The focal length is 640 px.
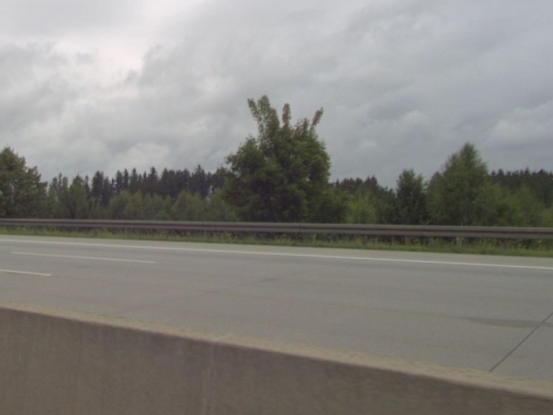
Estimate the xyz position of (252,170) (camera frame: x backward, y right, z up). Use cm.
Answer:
(-2861, -109, 156)

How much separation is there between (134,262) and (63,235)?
530 inches

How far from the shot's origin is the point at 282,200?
30.9 meters

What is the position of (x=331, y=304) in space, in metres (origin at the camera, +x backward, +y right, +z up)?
(-10.52, 0.80, -1.47)

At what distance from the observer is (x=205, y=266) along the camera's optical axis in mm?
16039

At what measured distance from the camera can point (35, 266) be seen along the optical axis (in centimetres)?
1580

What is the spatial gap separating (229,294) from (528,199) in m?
53.2

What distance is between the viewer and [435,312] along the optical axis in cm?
1000

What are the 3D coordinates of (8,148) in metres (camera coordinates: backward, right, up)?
(-41.76, -18.37, 3.95)

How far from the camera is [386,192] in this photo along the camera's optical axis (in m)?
59.8

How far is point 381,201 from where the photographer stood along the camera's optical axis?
59672 mm

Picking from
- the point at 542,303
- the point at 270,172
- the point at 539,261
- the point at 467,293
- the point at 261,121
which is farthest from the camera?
the point at 261,121

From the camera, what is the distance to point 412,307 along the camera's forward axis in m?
10.2

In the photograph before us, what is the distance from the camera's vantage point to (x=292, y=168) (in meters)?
28.4

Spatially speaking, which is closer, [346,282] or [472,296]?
[472,296]

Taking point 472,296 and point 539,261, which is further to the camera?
point 539,261

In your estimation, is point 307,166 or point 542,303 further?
point 307,166

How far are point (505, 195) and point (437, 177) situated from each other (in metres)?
11.2

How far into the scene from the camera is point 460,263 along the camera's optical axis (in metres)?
17.2

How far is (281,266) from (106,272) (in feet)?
14.0

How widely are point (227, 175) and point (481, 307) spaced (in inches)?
781

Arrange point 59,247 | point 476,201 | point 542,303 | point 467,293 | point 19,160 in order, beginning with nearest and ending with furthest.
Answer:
point 542,303, point 467,293, point 59,247, point 19,160, point 476,201

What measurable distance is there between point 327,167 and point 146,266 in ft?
46.6
